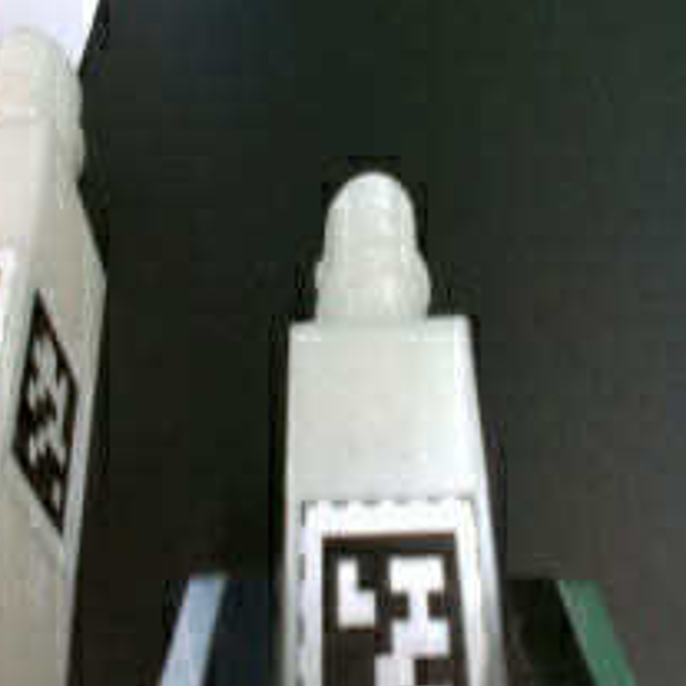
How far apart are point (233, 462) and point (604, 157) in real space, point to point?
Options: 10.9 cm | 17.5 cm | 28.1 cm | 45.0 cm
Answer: 10.9 cm
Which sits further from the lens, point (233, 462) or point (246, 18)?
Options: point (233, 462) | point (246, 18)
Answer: point (246, 18)
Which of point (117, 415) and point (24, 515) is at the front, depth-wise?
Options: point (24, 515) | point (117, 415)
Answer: point (24, 515)
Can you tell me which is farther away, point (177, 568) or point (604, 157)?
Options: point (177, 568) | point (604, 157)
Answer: point (604, 157)
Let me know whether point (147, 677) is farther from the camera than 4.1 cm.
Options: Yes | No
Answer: Yes
